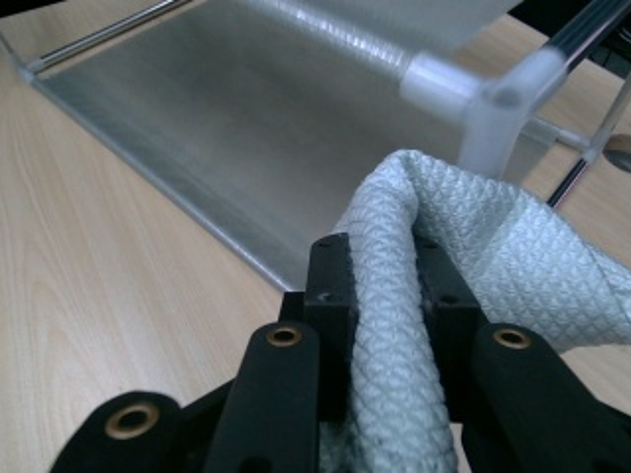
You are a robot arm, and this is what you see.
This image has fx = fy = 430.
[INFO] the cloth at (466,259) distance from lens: 4.9 in
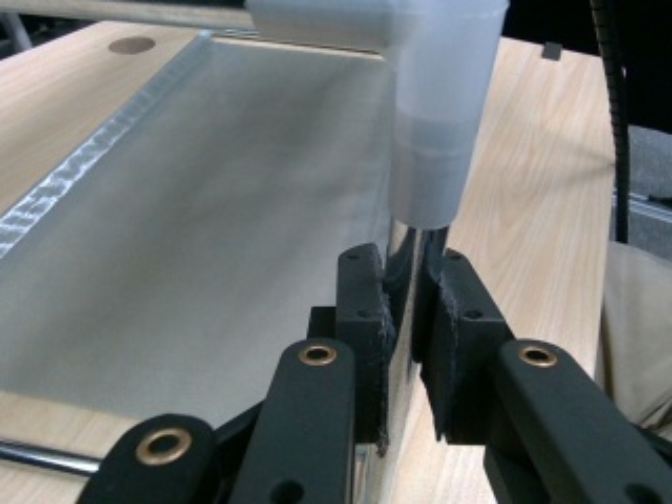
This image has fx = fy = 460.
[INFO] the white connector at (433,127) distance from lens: 2.7 in
